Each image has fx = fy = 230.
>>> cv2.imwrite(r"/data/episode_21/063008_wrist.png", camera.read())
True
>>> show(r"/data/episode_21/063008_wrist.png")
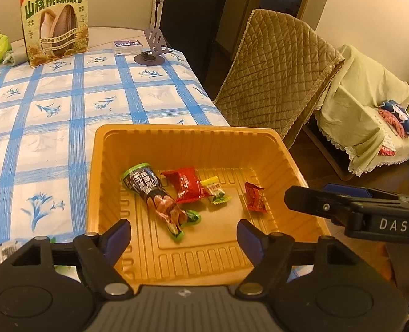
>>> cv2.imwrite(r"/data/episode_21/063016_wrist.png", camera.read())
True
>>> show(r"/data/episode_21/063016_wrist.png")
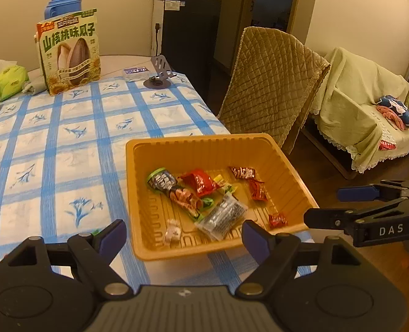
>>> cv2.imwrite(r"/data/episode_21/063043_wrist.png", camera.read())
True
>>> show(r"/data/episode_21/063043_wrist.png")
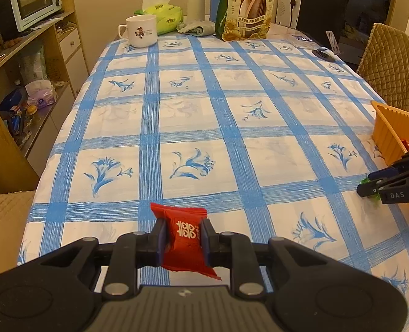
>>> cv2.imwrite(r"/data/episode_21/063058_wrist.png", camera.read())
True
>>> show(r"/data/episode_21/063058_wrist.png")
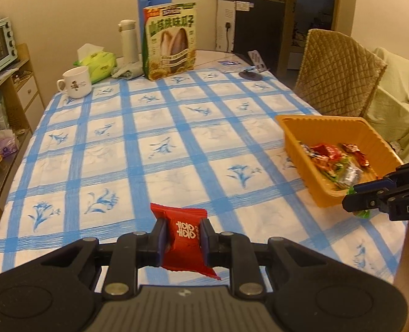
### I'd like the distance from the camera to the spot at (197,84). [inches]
About 27.0 inches

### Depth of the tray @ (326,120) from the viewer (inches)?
About 17.8 inches

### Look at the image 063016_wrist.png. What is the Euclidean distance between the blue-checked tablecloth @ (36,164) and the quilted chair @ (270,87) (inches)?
About 33.6 inches

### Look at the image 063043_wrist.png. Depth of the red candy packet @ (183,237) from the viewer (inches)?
About 5.0 inches

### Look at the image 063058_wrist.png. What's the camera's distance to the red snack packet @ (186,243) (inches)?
About 5.0 inches

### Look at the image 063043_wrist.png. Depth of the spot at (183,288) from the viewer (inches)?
About 2.4 inches

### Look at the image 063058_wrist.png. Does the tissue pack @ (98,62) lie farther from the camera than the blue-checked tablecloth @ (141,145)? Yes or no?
Yes

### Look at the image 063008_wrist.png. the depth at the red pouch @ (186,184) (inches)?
About 11.7 inches

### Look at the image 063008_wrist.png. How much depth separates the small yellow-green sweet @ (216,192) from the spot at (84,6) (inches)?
About 5.3 inches

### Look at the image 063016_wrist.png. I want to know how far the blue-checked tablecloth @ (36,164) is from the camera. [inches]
About 14.9 inches

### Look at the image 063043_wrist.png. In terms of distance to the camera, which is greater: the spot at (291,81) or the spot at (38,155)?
The spot at (38,155)

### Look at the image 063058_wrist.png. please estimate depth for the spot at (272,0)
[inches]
About 37.8 inches

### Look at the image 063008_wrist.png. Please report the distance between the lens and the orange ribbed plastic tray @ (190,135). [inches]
About 12.6 inches

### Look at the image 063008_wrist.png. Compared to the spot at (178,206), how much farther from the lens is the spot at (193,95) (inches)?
About 8.8 inches

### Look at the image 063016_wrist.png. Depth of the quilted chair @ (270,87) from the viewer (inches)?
About 34.5 inches

